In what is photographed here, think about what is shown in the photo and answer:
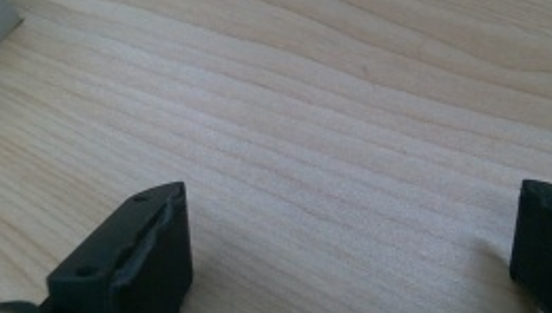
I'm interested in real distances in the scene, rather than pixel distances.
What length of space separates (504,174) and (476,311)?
37 millimetres

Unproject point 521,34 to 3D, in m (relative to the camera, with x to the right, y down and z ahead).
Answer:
(0.075, -0.037, 0.137)

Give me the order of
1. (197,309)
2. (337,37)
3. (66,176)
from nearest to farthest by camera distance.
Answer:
(197,309)
(66,176)
(337,37)

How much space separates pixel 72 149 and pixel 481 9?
0.421 feet

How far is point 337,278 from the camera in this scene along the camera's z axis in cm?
10.1

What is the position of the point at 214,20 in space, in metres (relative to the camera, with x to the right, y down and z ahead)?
(-0.019, -0.043, 0.148)

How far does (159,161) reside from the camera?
121mm

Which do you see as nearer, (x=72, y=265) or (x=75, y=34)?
(x=72, y=265)

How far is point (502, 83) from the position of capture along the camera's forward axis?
127 mm

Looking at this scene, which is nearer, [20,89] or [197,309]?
[197,309]

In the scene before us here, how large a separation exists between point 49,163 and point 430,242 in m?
0.097

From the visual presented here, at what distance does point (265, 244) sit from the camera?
106mm

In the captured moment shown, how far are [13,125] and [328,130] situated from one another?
8.5cm

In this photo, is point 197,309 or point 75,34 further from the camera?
point 75,34

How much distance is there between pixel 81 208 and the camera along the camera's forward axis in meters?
0.115

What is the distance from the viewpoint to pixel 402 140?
11.9 cm

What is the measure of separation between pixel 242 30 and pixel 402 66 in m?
0.050

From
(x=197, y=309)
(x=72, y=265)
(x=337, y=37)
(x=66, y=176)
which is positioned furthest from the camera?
(x=337, y=37)

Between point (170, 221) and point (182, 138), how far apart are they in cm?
4.8

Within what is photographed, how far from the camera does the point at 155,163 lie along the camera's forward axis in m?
0.120

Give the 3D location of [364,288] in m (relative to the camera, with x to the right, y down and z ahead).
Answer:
(0.020, 0.029, 0.099)

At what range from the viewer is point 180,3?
153mm

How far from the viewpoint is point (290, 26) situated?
14.4 cm
